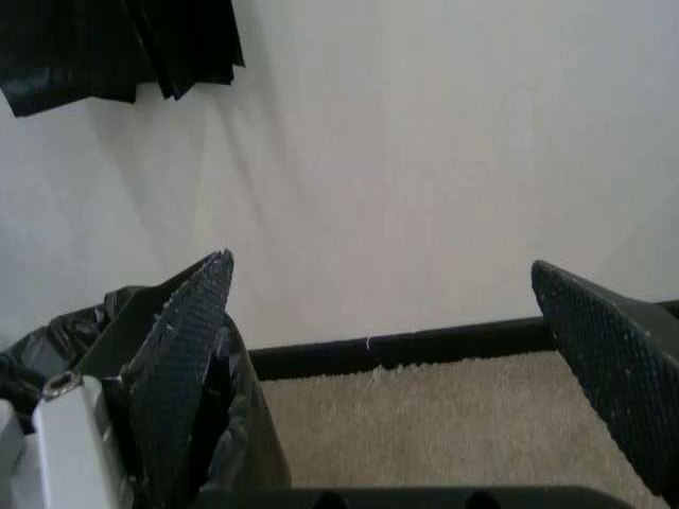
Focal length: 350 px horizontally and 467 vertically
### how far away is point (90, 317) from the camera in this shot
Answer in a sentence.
Point (90, 317) sits about 324 millimeters away.

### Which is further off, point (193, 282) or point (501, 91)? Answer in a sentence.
Point (501, 91), it's more distant.

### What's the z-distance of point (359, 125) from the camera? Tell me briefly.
Somewhere near 455 millimeters.

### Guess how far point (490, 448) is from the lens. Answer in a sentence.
I'd say 484 millimeters.

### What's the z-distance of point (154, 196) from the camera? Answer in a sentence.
It's 513 millimeters away.

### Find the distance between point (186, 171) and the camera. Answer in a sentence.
It's 495 millimeters away.

